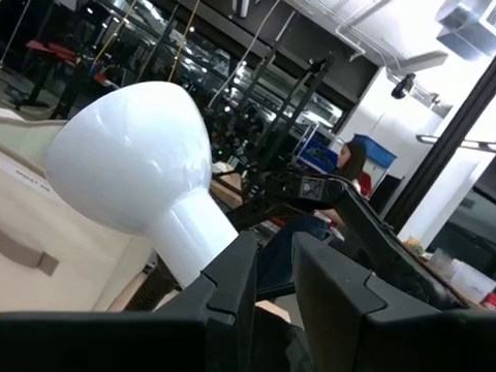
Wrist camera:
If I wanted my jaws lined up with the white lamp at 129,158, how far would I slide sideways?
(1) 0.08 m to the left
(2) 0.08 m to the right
(1) 0.08 m to the left
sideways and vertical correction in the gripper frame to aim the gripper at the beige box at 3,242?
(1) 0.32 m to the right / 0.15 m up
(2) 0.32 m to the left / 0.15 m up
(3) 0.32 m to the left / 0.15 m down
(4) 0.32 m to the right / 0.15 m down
(3) 0.32 m to the left / 0.15 m down
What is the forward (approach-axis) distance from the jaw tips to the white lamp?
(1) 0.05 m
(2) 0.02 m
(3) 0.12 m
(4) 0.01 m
(3) 0.12 m
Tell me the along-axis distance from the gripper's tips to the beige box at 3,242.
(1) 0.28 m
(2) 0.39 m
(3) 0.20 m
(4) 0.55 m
(1) 0.28 m
